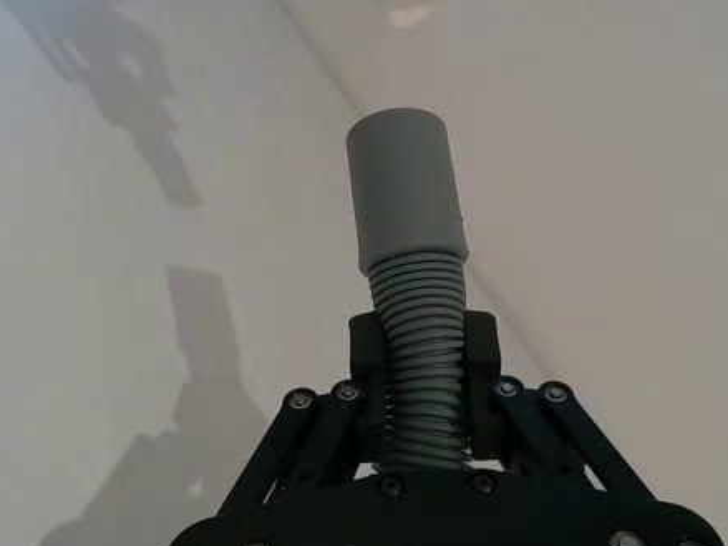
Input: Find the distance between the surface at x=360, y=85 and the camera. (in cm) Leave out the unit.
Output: 64.7
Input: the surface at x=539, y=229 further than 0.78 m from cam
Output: no
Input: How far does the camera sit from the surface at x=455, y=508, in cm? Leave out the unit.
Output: 11.2
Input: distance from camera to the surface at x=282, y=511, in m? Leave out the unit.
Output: 0.113
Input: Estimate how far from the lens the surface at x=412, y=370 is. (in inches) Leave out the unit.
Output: 6.1
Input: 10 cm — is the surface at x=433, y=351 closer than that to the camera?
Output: no
